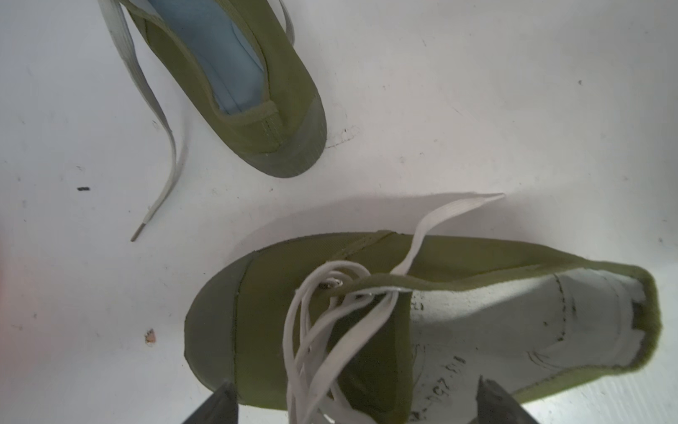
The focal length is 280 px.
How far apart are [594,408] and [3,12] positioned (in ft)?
1.923

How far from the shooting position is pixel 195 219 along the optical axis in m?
0.224

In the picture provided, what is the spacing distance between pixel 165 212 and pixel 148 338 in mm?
93

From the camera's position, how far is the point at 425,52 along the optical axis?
0.227m

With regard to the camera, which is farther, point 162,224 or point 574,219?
point 162,224

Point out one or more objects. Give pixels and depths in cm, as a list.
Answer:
- shoe (273, 301): 15.6 cm
- desk (47, 114): 25.3 cm

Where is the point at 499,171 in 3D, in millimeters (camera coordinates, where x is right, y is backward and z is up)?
(116, -207, 27)

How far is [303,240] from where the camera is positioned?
0.182m

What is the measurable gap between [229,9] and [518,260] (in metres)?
0.200

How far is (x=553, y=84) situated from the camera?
0.702 ft

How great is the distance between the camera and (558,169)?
20.4 centimetres

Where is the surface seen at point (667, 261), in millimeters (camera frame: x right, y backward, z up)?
(216, -186, -30)

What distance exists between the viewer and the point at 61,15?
27.0cm

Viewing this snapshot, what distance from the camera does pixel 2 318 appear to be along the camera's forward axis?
0.742 feet

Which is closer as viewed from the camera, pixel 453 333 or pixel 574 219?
pixel 453 333

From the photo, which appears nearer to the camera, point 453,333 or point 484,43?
point 453,333

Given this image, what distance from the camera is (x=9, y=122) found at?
0.256 metres

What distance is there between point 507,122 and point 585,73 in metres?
0.065
